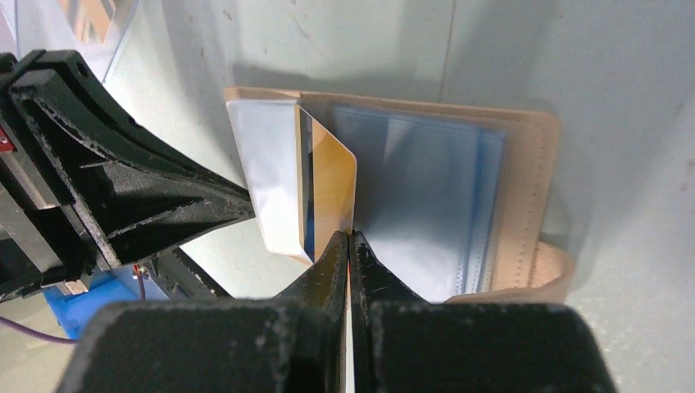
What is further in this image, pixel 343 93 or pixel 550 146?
pixel 343 93

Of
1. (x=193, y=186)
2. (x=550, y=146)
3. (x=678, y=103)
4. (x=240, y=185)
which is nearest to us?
(x=678, y=103)

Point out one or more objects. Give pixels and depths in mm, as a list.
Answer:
- yellow card [332,187]: 155 mm

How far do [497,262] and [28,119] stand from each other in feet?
0.605

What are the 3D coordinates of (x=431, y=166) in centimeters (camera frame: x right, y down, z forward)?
(2.9, -1.1, 12.8)

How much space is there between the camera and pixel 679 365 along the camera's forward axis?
0.102 meters

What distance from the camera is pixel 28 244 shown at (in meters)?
0.153

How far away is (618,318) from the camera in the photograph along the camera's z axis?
0.107 m

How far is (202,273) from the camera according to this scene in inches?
14.25

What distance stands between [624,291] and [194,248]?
0.336 m

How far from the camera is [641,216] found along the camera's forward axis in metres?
0.093

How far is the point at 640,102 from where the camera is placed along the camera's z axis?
8.4cm

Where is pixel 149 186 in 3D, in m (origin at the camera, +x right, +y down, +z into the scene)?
(-0.102, -0.006, 0.178)

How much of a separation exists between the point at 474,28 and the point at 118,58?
29.5 cm

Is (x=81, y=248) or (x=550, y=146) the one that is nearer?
(x=550, y=146)

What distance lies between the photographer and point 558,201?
106 millimetres

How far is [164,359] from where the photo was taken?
3.1 centimetres

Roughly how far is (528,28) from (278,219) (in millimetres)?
149
